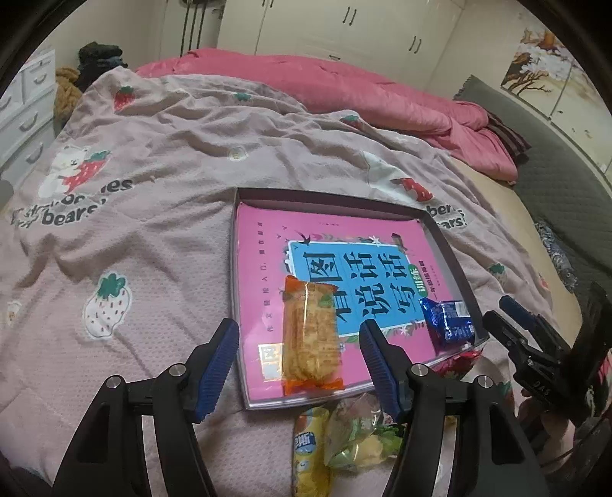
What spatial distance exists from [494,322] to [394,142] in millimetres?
480

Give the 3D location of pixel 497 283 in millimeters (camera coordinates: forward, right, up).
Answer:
(326, 363, -39)

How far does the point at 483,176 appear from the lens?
0.808m

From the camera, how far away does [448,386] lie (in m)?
0.065

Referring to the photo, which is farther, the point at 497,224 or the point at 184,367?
the point at 497,224

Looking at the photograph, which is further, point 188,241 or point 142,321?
point 188,241

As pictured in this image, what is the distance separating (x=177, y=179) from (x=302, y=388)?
0.914 feet

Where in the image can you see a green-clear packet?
(360,436)

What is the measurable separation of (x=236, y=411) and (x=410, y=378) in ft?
0.462

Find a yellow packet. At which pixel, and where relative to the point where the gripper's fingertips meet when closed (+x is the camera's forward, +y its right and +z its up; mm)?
[310, 455], offset (0, 7, -107)

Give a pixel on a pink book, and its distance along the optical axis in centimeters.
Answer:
(264, 237), 25.8 centimeters

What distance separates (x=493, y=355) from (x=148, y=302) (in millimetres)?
425

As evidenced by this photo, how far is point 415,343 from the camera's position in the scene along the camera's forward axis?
230mm

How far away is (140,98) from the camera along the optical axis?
327 mm

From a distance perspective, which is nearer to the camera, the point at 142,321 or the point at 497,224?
the point at 142,321

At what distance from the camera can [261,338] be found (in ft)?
0.635

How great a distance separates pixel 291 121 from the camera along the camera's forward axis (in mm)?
438

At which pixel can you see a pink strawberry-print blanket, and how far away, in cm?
[153, 229], 20.9 cm

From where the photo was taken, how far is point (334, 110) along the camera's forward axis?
545 mm

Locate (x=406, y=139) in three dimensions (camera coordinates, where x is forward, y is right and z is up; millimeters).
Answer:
(512, 272, 318)

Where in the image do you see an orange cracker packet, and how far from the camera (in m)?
(311, 337), 0.182 m

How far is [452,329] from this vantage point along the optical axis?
0.225 metres

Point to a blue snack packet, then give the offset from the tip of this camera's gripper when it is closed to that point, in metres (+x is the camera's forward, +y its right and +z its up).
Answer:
(448, 321), offset (0.100, 0.171, -0.035)
